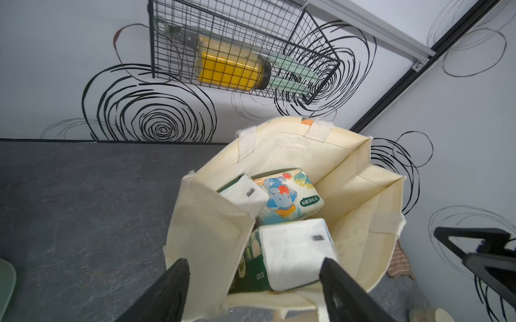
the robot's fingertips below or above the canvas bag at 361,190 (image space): Below
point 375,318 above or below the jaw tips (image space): Below
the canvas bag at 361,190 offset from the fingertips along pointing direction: 20.4 cm
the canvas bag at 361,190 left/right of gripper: Right
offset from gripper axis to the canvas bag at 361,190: Right 18.7 cm / down 9.8 cm
